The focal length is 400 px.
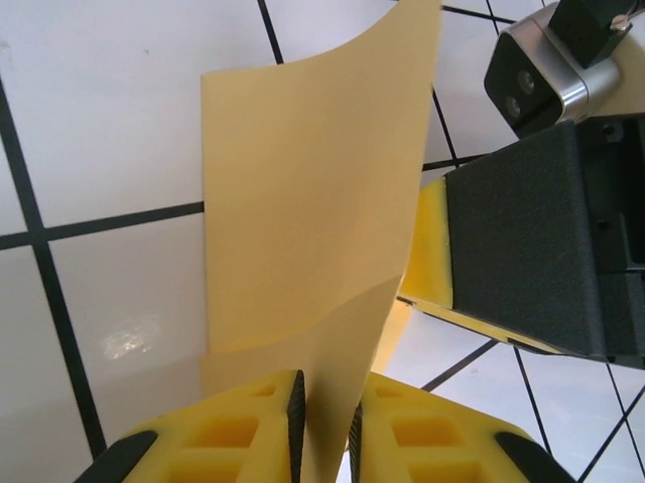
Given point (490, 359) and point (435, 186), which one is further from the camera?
point (490, 359)

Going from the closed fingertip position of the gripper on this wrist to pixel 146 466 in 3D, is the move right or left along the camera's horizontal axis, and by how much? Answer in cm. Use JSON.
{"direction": "left", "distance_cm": 2.6}

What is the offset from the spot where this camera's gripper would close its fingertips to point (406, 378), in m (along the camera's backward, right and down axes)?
(-0.080, 0.036, 0.025)

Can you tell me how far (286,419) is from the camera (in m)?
0.07

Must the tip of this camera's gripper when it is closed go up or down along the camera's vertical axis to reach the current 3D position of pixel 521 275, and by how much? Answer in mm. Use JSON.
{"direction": "up", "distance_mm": 27}

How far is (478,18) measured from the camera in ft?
0.91

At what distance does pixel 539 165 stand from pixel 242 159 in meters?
0.10

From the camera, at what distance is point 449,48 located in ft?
0.81

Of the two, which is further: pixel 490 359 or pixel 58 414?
pixel 490 359

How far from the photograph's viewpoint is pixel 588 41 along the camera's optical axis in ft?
0.43

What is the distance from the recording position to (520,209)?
3.78 inches

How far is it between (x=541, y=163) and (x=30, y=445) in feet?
0.47

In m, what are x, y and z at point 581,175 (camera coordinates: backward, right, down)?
(-0.090, 0.059, -0.016)

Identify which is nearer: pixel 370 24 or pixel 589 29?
pixel 589 29

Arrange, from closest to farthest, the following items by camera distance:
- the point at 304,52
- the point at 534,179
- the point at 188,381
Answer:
the point at 534,179
the point at 188,381
the point at 304,52

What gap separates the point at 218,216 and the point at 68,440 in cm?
7.7

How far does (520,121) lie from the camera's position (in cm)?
16.8

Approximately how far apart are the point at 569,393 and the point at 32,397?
0.903ft

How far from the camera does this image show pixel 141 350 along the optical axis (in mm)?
119

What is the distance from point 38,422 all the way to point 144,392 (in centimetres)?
2.6

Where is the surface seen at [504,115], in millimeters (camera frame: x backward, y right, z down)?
(-177, 82, -58)

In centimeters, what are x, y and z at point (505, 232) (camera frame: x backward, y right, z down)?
(-9.7, 4.5, -0.3)

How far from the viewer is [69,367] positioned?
108mm

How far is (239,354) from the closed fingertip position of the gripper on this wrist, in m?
0.05

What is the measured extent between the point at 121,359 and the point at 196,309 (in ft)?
0.09

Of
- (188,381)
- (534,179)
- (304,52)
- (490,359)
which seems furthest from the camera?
(490,359)

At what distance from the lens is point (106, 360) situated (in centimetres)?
11.3
